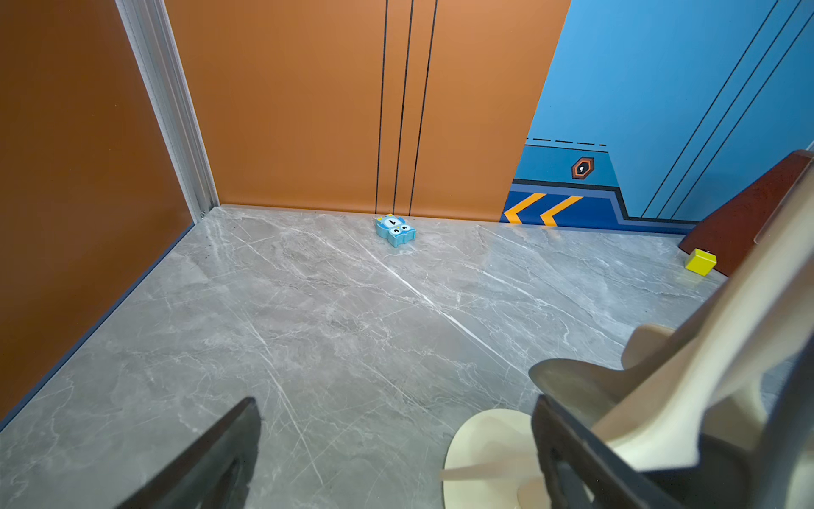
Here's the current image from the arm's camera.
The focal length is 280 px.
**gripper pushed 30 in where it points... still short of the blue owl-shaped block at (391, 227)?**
nope

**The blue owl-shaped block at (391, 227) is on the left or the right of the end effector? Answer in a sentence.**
The blue owl-shaped block at (391, 227) lies to the gripper's left.

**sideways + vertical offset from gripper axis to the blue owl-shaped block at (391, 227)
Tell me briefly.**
Shift 0.5 in to the left and 4.1 in down.

